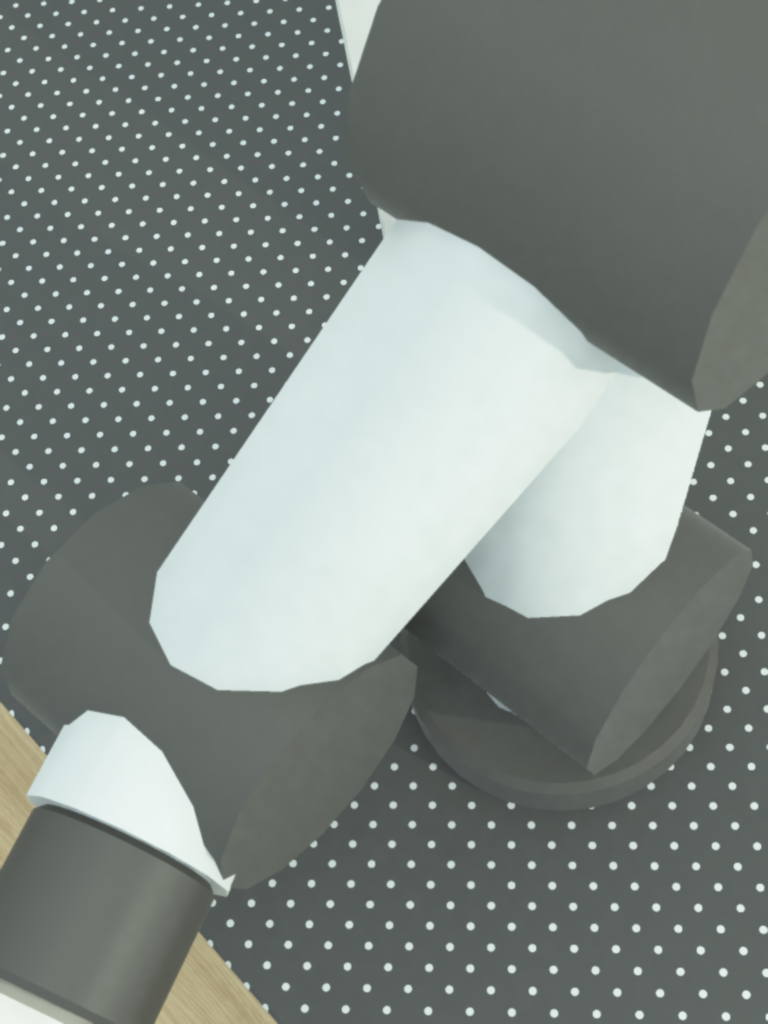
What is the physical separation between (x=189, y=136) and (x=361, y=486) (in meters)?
0.47

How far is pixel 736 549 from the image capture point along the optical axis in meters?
0.58

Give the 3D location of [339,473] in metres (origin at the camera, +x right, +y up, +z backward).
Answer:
(-0.014, 0.012, -0.462)

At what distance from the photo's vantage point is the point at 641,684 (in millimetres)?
570

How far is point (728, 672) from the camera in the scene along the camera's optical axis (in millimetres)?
694

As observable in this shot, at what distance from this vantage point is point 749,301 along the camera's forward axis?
38.0 cm

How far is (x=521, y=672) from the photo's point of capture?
0.57m

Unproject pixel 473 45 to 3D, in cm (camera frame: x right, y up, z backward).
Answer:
(2.3, 11.7, -38.0)

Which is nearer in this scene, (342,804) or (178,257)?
(342,804)

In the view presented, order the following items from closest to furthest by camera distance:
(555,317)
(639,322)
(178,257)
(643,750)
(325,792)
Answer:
1. (639,322)
2. (555,317)
3. (325,792)
4. (643,750)
5. (178,257)

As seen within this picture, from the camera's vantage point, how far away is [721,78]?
0.35 m

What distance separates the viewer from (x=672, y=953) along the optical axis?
0.64 metres

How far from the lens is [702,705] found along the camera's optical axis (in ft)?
2.15

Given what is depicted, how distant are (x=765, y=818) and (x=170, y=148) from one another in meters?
0.49

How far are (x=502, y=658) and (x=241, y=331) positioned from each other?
0.30 meters

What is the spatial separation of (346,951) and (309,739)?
17.3 centimetres

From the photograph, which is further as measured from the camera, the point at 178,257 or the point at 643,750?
the point at 178,257

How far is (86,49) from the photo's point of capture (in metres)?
0.91

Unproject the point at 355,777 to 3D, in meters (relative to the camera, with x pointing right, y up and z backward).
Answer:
(-0.011, -0.105, -0.599)

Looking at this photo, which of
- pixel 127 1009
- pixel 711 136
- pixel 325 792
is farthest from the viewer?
pixel 325 792

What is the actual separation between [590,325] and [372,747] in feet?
0.81

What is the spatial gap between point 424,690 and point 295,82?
0.40 meters
